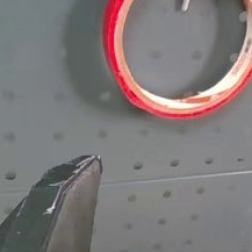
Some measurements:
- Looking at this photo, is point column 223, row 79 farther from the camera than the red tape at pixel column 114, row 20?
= Yes.
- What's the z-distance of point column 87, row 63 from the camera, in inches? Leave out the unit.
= 9.8
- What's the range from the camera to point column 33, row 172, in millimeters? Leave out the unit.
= 274
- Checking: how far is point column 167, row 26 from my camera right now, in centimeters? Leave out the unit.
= 25.1
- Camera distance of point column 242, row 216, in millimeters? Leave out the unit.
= 349
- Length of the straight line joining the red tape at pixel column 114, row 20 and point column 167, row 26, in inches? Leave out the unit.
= 1.4
